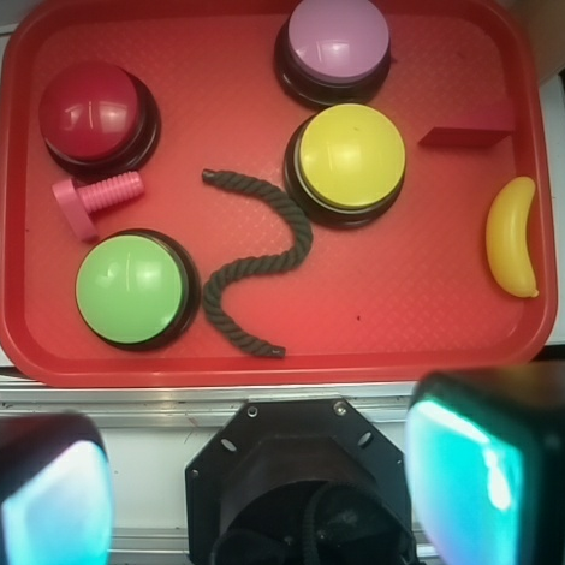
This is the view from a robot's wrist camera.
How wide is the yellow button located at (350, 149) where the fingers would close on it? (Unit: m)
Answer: approximately 0.070 meters
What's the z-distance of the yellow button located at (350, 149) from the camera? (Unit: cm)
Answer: approximately 26.2 centimeters
